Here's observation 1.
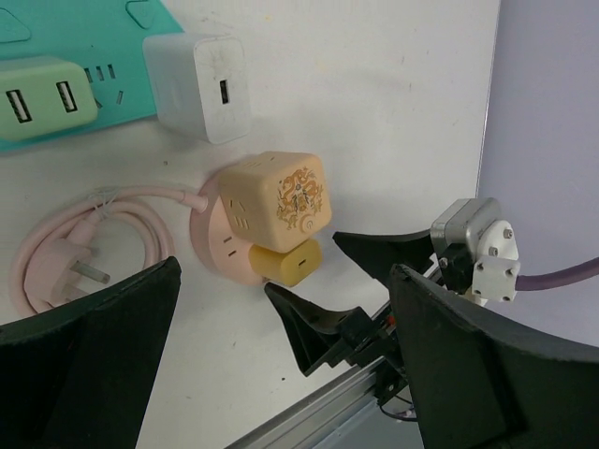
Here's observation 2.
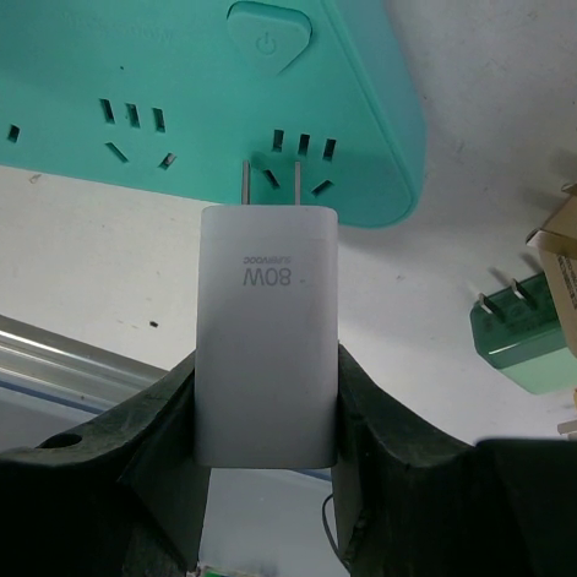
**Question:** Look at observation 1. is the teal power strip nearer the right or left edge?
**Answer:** left

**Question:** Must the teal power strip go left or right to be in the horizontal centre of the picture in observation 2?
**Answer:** right

